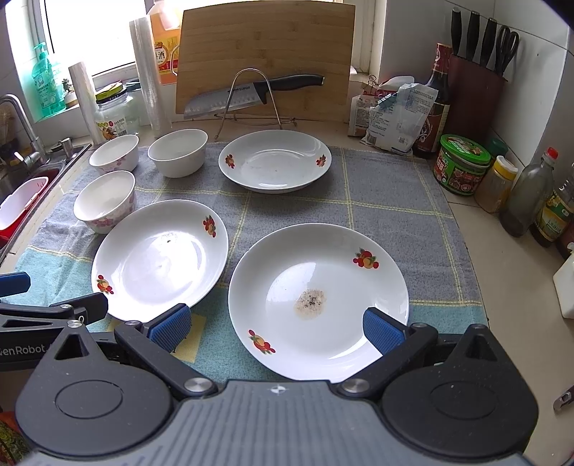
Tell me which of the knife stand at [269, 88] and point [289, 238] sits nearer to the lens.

Point [289, 238] is closest.

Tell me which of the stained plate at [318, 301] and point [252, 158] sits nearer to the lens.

The stained plate at [318, 301] is closest.

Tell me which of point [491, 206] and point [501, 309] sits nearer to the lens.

Point [501, 309] is closest.

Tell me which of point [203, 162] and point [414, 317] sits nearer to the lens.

Point [414, 317] is closest.

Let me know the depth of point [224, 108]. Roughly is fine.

Its depth is about 48 cm.

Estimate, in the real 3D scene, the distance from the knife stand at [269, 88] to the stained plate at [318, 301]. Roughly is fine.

Approximately 38 cm.

